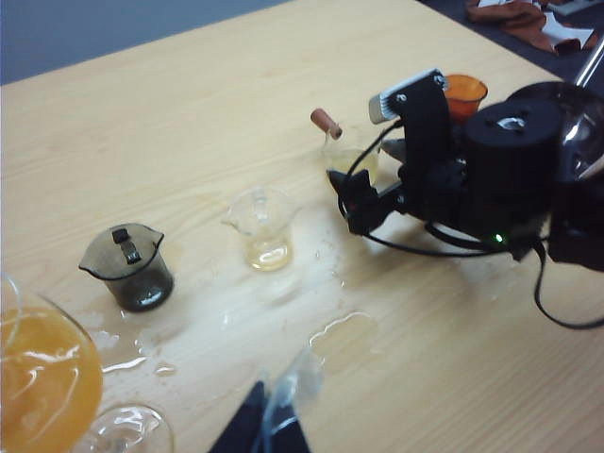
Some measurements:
Prompt: In terms of distance to the camera, which is greater: the orange cup @ column 464, row 92 or pixel column 503, row 363?
a) pixel column 503, row 363 b) the orange cup @ column 464, row 92
Response: b

Prompt: Compared with the wet patches @ column 335, row 330, is pixel column 245, row 203 closer to the camera?
a) No b) Yes
Response: a

Prompt: what depth is pixel column 172, row 70 at
a) 609 cm b) 289 cm c) 65 cm d) 137 cm
Response: c

